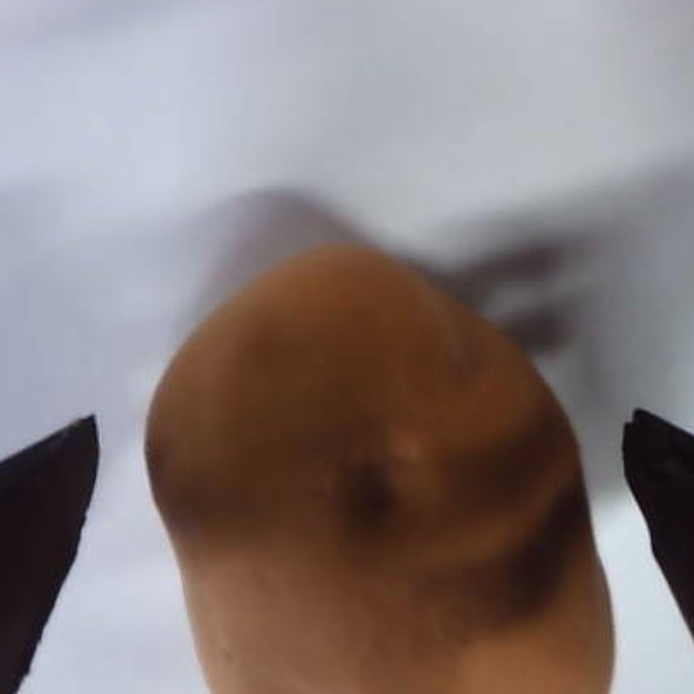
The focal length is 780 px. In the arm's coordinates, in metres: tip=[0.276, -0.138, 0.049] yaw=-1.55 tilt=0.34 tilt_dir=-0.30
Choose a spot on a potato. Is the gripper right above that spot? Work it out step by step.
Potato: pixel (378, 471)
Spot straight below the gripper: (364, 440)
Offset right in the image: about -0.002 m
Offset up in the image: about 0.004 m
Image right, in the arm's axes = (cos(yaw), sin(yaw)) = (cos(-1.55), sin(-1.55)) = (0.021, -1.000)
Image up, in the arm's axes = (-sin(yaw), cos(yaw)) = (1.000, 0.021)
Move = offset right * image right + offset up * image up = -0.002 * (0.021, -1.000) + 0.004 * (1.000, 0.021) = (0.004, 0.002) m
Goal = tip + move = (0.276, -0.138) + (0.004, 0.002) = (0.280, -0.136) m
Length of the move = sqrt(0.004^2 + 0.002^2) = 0.004 m
Lined up (within 0.02 m)? 0.004 < 0.02, so yes
